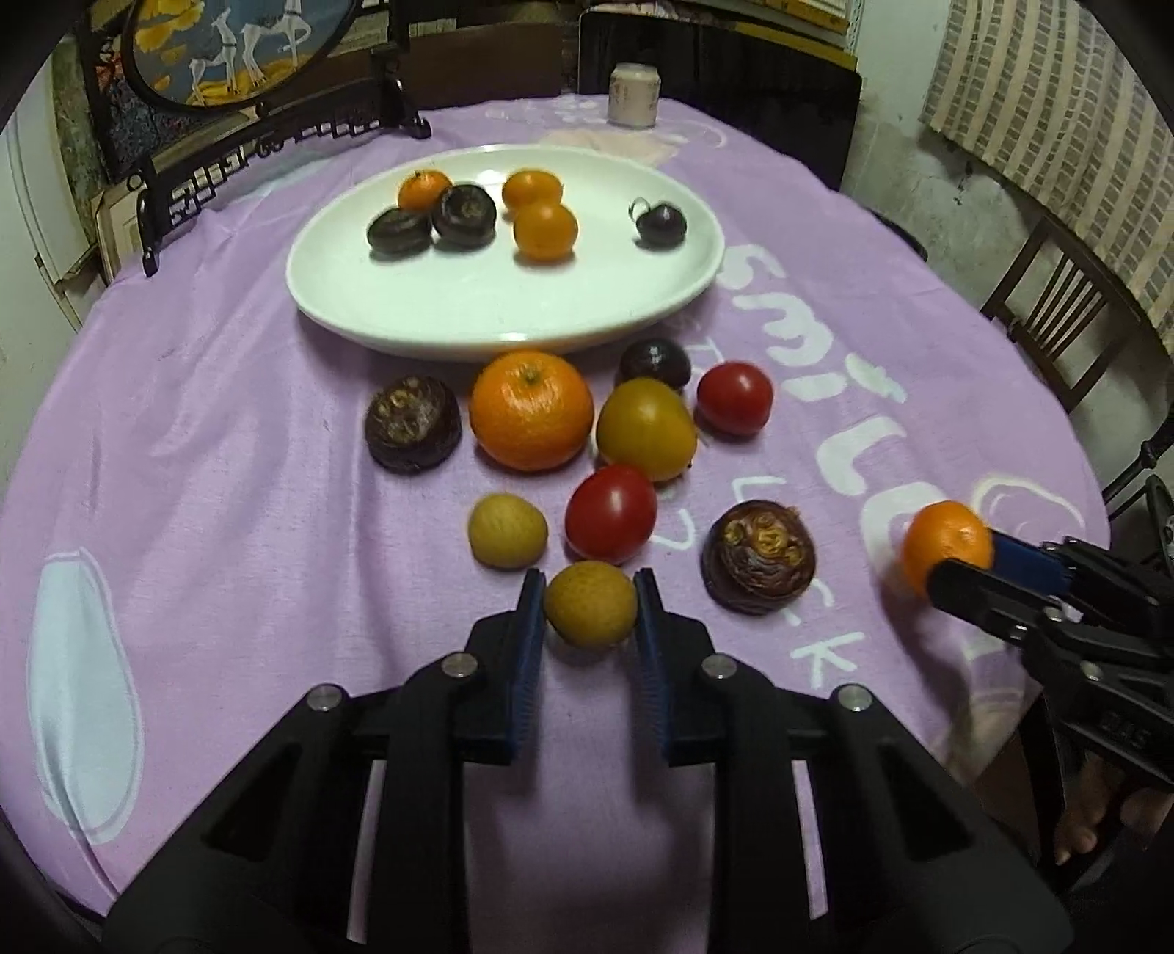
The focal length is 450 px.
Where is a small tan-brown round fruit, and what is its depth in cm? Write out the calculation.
Location: (588, 604)
Edges: (590, 561), (590, 648)
Size in pixels = 648 − 561 = 87 px
Real size ≈ 2.2 cm
Depth = focal length × real size / size in pixels = 450 × 2.2 / 87 = 11.4 cm
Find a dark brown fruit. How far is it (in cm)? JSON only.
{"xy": [760, 551], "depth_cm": 13.6}
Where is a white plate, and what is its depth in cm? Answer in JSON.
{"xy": [458, 306], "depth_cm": 21.4}
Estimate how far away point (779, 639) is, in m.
0.137
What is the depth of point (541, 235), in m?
0.219
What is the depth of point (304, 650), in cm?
12.1
